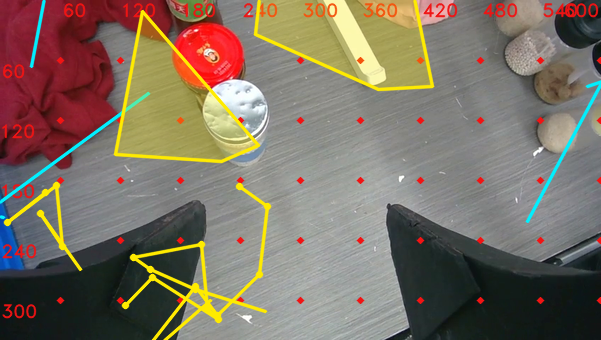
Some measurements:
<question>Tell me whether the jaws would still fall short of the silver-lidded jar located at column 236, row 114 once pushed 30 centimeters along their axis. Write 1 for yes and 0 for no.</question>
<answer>0</answer>
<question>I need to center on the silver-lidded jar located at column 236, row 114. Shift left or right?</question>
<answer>The side of the gripper that the silver-lidded jar located at column 236, row 114 is on is the left.</answer>
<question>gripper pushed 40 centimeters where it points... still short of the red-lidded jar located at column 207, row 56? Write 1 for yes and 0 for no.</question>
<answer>0</answer>
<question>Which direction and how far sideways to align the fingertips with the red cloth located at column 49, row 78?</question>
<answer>With respect to the gripper tips, the lateral displacement of the red cloth located at column 49, row 78 is 28.3 centimeters left.</answer>
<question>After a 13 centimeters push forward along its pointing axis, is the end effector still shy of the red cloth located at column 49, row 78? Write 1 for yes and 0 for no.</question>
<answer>1</answer>
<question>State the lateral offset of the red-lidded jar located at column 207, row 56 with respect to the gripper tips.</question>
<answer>Compared with the fingertips, the red-lidded jar located at column 207, row 56 sits off to the side by 8.4 centimeters left.</answer>
